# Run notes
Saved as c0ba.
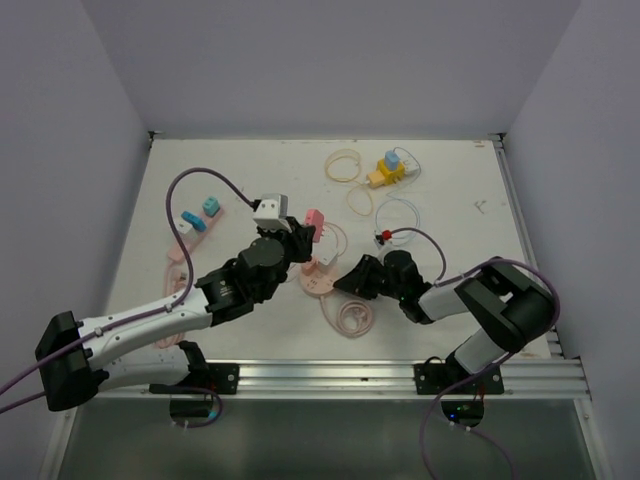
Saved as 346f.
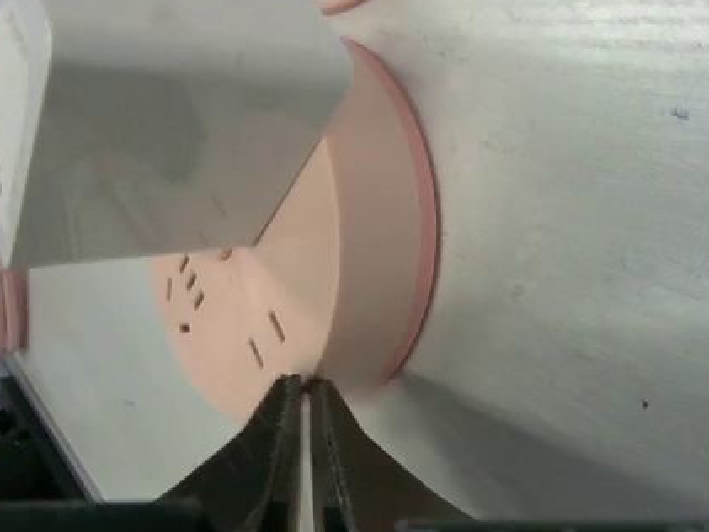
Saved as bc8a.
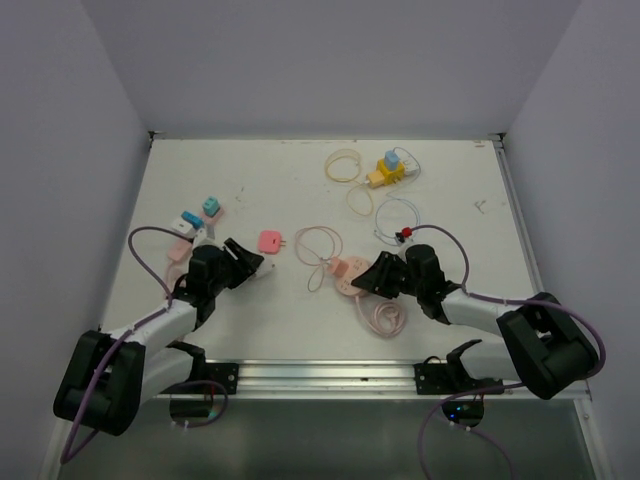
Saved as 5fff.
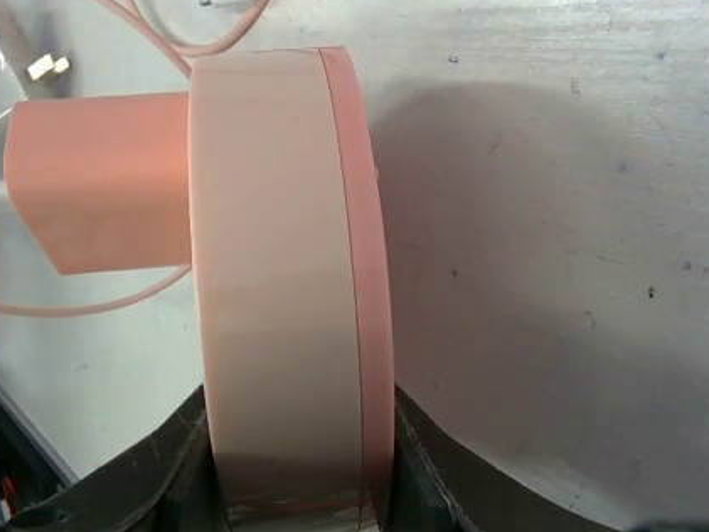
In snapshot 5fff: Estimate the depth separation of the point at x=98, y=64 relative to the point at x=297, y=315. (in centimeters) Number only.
18.8

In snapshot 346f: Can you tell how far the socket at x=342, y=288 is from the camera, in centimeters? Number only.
13.5

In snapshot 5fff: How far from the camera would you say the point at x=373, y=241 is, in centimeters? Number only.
9.6

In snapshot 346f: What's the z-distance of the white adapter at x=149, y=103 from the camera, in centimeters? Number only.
10.5

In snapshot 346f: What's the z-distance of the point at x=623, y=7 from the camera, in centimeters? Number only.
11.6

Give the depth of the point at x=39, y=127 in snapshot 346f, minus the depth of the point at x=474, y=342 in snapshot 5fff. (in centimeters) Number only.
-6.0

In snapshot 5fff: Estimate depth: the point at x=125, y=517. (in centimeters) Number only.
7.0

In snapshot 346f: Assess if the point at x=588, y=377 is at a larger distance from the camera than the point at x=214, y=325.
No

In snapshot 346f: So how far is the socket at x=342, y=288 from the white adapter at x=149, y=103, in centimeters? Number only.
5.2

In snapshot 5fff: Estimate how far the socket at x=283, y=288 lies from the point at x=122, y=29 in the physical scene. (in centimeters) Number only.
21.1

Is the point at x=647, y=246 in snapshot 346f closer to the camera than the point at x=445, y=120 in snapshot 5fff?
Yes

